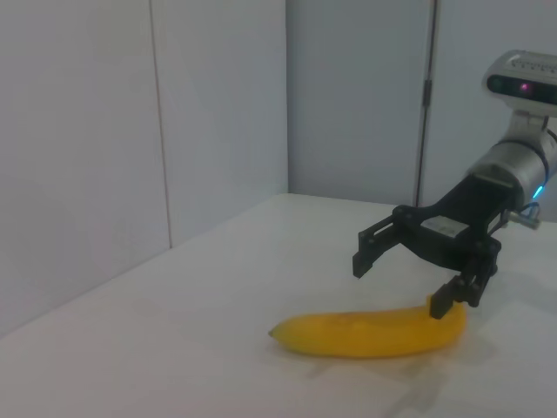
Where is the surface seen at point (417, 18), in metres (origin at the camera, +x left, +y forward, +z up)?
(-0.234, 0.864, 0.312)

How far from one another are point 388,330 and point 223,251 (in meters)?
0.321

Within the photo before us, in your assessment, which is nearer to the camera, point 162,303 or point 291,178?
point 162,303

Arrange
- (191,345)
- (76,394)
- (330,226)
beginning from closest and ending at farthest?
1. (76,394)
2. (191,345)
3. (330,226)

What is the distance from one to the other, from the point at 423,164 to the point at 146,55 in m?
0.516

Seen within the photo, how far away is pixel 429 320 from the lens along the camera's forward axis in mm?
471

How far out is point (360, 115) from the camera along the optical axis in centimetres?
95.2

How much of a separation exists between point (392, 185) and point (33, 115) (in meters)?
0.637

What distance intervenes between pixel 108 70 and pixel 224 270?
0.268 meters

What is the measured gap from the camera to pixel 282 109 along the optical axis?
98.0 centimetres

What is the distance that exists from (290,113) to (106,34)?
0.484 metres

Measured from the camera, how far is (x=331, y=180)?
3.326 ft

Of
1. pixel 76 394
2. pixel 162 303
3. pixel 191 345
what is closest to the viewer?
pixel 76 394

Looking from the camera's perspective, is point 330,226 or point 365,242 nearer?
point 365,242

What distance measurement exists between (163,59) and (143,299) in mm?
296

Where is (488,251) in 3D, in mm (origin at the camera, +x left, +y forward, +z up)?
(-164, 407, -30)

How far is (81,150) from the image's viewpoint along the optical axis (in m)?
0.568

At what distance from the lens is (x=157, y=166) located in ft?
2.243

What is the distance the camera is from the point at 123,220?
0.642m

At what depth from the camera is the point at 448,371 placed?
1.454 feet

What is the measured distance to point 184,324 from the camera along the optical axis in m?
0.527

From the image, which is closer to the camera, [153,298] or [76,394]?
[76,394]

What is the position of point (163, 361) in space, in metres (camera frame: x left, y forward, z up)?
(0.095, 0.463, -0.131)
